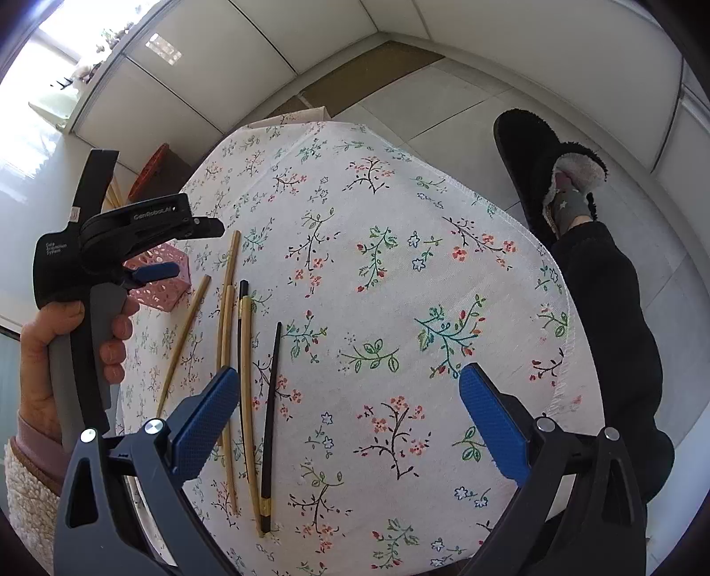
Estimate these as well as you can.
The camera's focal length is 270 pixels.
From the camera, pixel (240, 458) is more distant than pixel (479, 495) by 8.8 cm.
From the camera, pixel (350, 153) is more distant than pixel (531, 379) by 12.7 cm.
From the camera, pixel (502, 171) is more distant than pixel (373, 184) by 21.3 cm.
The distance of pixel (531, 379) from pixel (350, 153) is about 25.2 cm.
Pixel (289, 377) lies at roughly 20.5 cm from the camera.
